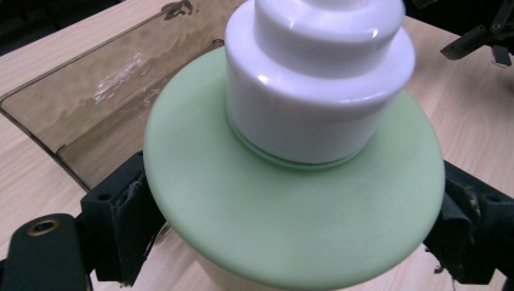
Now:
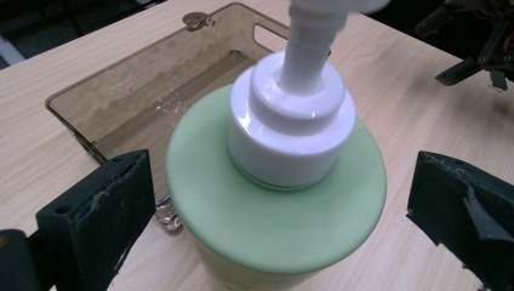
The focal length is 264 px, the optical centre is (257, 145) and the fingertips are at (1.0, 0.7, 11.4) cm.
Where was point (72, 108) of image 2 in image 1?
[31, 109]
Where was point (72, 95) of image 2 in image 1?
[29, 93]
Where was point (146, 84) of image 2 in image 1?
[119, 79]
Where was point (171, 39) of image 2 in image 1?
[143, 27]
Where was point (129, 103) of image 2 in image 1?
[101, 101]
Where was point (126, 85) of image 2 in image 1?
[96, 81]
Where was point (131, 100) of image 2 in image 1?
[104, 97]
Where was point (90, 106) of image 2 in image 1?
[54, 105]
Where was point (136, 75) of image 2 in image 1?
[106, 70]
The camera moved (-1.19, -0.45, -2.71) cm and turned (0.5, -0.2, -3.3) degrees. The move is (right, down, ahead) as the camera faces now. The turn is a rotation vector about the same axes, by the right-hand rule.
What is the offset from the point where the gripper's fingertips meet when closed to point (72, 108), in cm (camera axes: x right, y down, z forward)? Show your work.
In image 1: (31, 109)
Lens distortion: small
Without the rotation = (31, 109) rotated by (-0.5, 0.2, 3.3) degrees = (35, 99)
Disparity in x = 35 − 72 = -37 px
Pixels from centre = 35 − 257 = -222 px
Depth = (focal length × move right − pixels from centre × move ahead) ÷ disparity = (264 × (-1.19) − (-222) × (-2.71)) ÷ (-37) = (-314.16 − 601.62) ÷ (-37) = -915.78 ÷ (-37) = 24.8 cm
Right of the camera ≈ -17.6 cm
Down from the camera ≈ -3.5 cm
From the fingertips = (right, down, depth) − fingertips = (-17.6, -3.5, 24.8) − (1.0, 0.7, 11.4) = (-18.6, -4.2, 13.4) cm
Between the fingers? no
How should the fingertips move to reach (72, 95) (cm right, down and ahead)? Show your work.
In image 1: (29, 93)
Lens distortion: small
Without the rotation = (29, 93) rotated by (-0.5, 0.2, 3.3) degrees = (34, 83)
Disparity in x = 34 − 72 = -38 px
Pixels from centre = 34 − 257 = -223 px
Depth = (focal length × move right − pixels from centre × move ahead) ÷ disparity = (264 × (-1.19) − (-223) × (-2.71)) ÷ (-38) = (-314.16 − 604.33) ÷ (-38) = -918.49 ÷ (-38) = 24.2 cm
Right of the camera ≈ -17.1 cm
Down from the camera ≈ -4.7 cm
From the fingertips = (right, down, depth) − fingertips = (-17.1, -4.7, 24.2) − (1.0, 0.7, 11.4) = (-18.1, -5.4, 12.8) cm
Between the fingers? no
